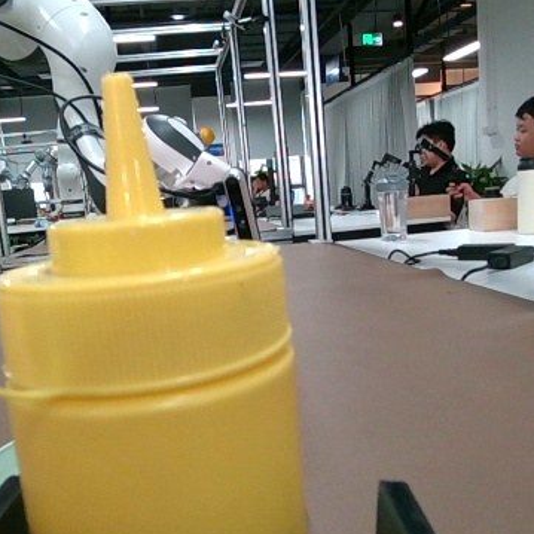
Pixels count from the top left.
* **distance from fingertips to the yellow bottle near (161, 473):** 6.7 cm
